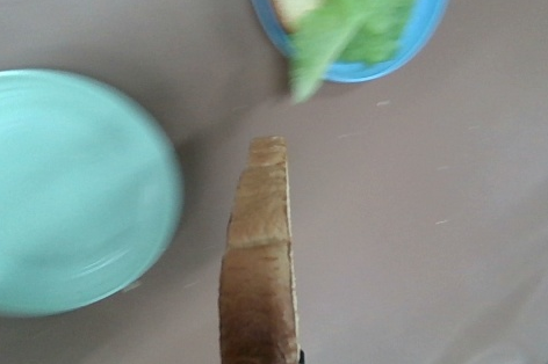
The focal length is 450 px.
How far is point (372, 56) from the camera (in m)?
0.43
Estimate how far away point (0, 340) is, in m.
0.40
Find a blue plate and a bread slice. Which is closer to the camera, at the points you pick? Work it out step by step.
Blue plate: pixel (55, 181), depth ≈ 36.4 cm
Bread slice: pixel (258, 327), depth ≈ 11.1 cm
Compare the depths: 11.1 < 36.4
Answer: bread slice
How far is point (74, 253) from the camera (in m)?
0.39
